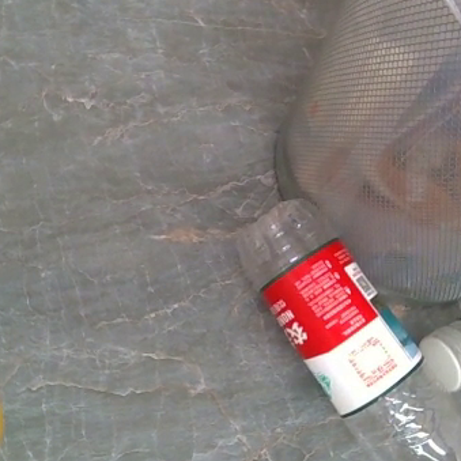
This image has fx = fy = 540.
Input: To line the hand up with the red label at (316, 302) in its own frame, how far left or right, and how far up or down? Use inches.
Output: right by 1.2, down by 4.7
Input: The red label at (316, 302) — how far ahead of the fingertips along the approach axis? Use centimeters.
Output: 19.0
